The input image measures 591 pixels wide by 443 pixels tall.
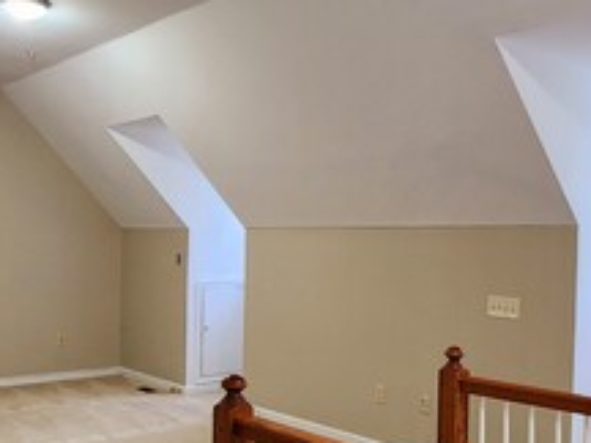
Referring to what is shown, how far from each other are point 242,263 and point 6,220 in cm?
208

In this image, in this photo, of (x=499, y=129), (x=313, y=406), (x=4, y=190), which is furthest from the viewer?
(x=4, y=190)

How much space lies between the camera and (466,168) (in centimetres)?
399

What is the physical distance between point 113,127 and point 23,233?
1.55 m

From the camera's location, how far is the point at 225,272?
685 cm

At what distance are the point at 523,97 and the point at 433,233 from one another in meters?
1.26

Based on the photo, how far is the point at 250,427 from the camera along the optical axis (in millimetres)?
1850

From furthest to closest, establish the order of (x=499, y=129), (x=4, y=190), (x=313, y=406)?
(x=4, y=190) > (x=313, y=406) > (x=499, y=129)

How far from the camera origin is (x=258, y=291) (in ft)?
19.0

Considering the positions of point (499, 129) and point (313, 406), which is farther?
point (313, 406)

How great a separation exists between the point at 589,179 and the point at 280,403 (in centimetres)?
281

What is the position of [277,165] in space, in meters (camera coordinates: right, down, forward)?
(-0.11, -0.35, 5.01)

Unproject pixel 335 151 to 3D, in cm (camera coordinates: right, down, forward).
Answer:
(24, -40, 452)

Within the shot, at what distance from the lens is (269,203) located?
5464 mm

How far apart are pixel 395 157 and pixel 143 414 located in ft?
9.41

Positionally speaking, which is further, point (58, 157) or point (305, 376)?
point (58, 157)

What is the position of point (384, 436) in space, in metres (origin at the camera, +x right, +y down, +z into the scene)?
(0.56, 1.36, 4.72)

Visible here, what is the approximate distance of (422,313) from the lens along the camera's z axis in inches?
179

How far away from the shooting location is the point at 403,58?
3660 millimetres

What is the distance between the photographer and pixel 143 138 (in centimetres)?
617

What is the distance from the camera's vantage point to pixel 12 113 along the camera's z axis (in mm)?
6786

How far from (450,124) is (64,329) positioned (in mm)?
4583

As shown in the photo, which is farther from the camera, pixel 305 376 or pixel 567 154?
pixel 305 376
